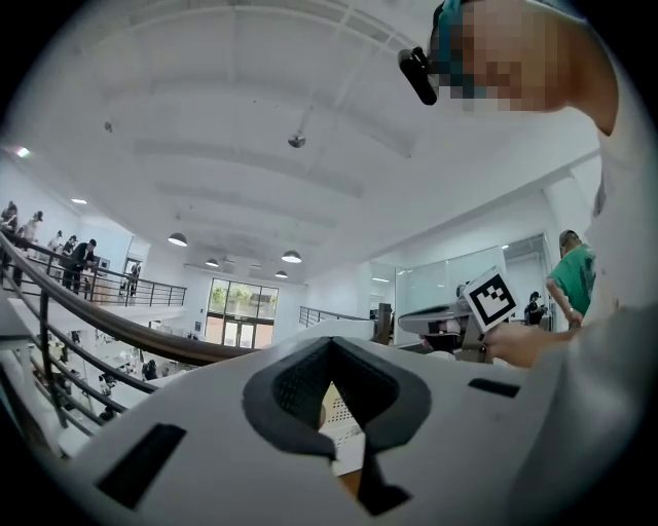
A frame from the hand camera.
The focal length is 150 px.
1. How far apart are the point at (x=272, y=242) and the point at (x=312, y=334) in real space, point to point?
Approximately 4.49 metres.
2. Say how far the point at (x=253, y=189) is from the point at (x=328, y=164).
Approximately 1.96 metres.
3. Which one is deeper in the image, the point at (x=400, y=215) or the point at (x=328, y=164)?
I think the point at (x=328, y=164).
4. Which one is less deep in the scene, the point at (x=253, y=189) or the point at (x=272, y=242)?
That would be the point at (x=253, y=189).
